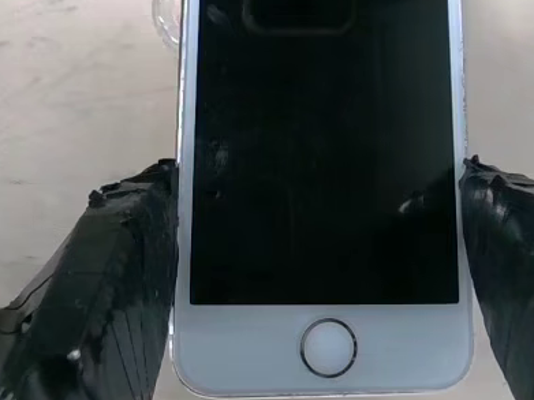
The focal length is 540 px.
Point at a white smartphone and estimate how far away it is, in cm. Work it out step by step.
Location: (324, 275)
Edge pixels: (179, 107), (463, 107)
Apparent size = 463 − 179 = 284 px
True size ≈ 5.4 cm
Depth = focal length × true size ÷ apparent size = 540 × 5.4 ÷ 284 = 10.3 cm
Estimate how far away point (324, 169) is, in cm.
10.0
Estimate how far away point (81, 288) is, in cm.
6.3
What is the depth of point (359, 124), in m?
0.101
